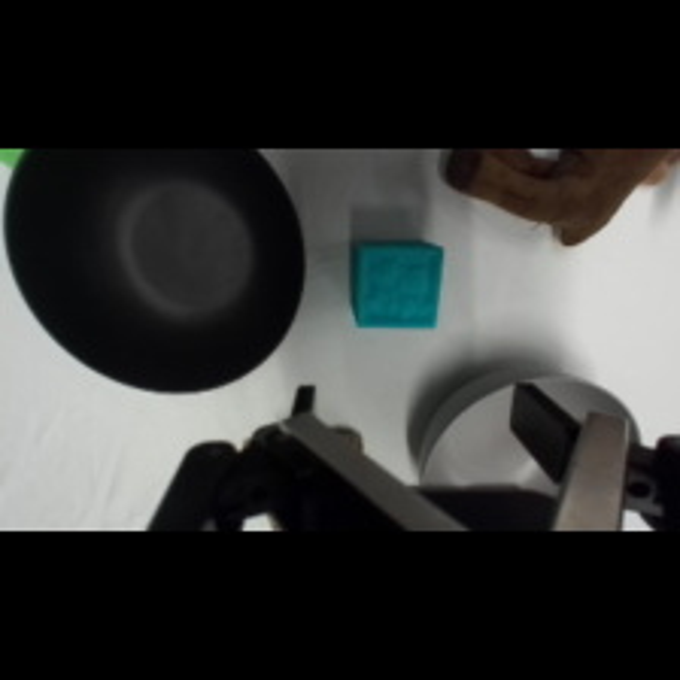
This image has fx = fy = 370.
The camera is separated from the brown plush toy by 243 millimeters.
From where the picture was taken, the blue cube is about 249 millimeters away.
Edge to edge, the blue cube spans 61 millimeters.
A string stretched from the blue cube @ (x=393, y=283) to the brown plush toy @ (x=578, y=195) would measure 135 millimeters.
